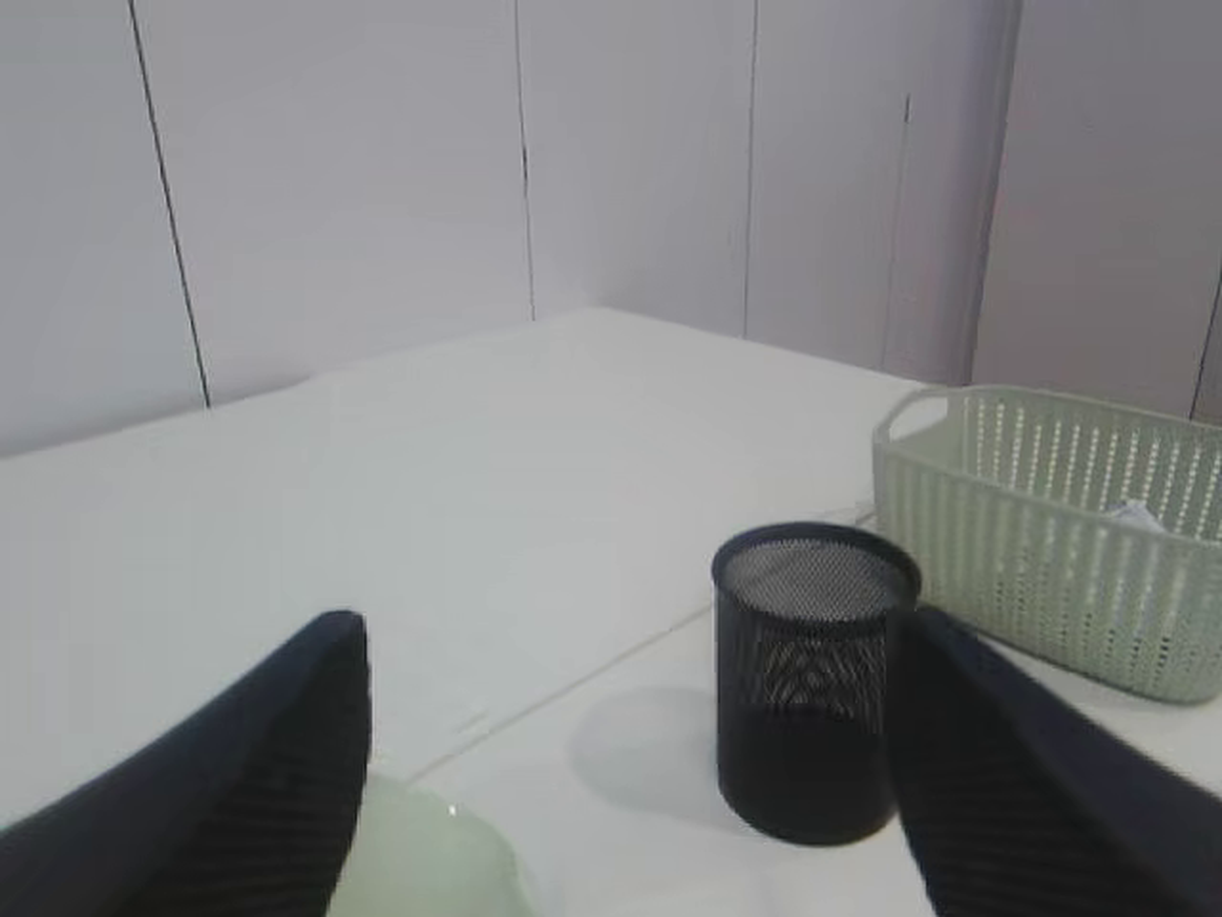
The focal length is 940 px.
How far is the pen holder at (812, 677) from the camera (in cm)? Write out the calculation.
Physical size ≈ 13.0 cm
Edge pixels: (816, 524), (816, 847)
Size in the image = 847 - 524 = 323 px
Distance from the camera = focal length · physical size / size in the image = 940 · 13.0 / 323 = 37.8 cm
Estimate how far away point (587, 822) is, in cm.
39.4
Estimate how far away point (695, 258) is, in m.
1.301
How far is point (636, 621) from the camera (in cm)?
53.1
